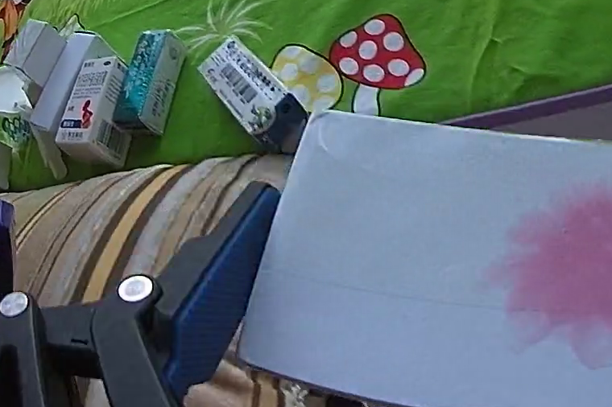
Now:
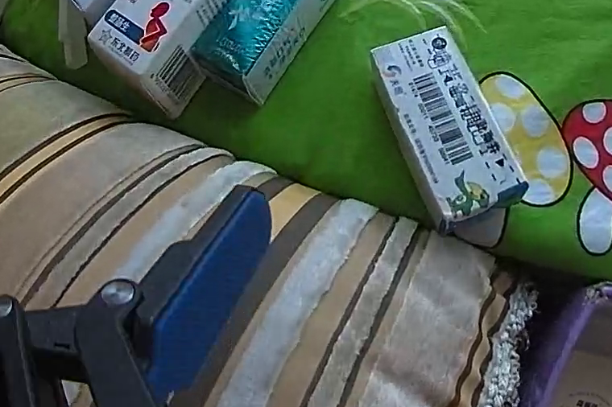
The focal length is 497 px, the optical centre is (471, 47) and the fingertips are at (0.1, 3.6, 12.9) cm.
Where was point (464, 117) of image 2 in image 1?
[249, 75]
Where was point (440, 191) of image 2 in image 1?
[246, 122]
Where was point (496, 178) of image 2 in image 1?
[271, 98]
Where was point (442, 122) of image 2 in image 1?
[239, 84]
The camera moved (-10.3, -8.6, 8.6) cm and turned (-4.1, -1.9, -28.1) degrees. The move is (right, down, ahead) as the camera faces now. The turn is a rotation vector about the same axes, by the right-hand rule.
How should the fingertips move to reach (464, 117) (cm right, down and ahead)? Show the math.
In image 1: (249, 75)
Lens distortion: large, but it has little effect on this depth
Without the rotation = (249, 75) rotated by (4.1, 1.9, 28.1) degrees = (288, -62)
Disparity in y = -62 − 117 = -179 px
Pixels from centre = -62 − 47 = -109 px
Depth = (focal length × move down − pixels from centre × move ahead) ÷ disparity = (497 × (-8.6) − (-109) × 8.6) ÷ (-179) = (-4274.2 − (-937.4)) ÷ (-179) = -3336.8 ÷ (-179) = 18.6 cm
Right of the camera = (x − centre x) × depth ÷ focal length = (464 − 471) × 18.6 ÷ 497 = -0.3 cm
Down from the camera = (y − centre y) × depth ÷ focal length = (117 − 47) × 18.6 ÷ 497 = 2.6 cm
Offset = (right, down, depth) − fingertips = (-0.3, 2.6, 18.6) − (0.1, 3.6, 12.9) = (-0.4, -1.0, 5.7) cm
Between the fingers? no
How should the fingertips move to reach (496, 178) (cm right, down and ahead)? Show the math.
In image 1: (271, 98)
Lens distortion: large, but it has little effect on this depth
Without the rotation = (271, 98) rotated by (4.1, 1.9, 28.1) degrees = (297, -32)
Disparity in y = -32 − 178 = -210 px
Pixels from centre = -32 − 47 = -79 px
Depth = (focal length × move down − pixels from centre × move ahead) ÷ disparity = (497 × (-8.6) − (-79) × 8.6) ÷ (-210) = (-4274.2 − (-679.4)) ÷ (-210) = -3594.8 ÷ (-210) = 17.1 cm
Right of the camera = (x − centre x) × depth ÷ focal length = (496 − 471) × 17.1 ÷ 497 = 0.9 cm
Down from the camera = (y − centre y) × depth ÷ focal length = (178 − 47) × 17.1 ÷ 497 = 4.5 cm
Offset = (right, down, depth) − fingertips = (0.9, 4.5, 17.1) − (0.1, 3.6, 12.9) = (0.8, 0.9, 4.2) cm
Between the fingers? no
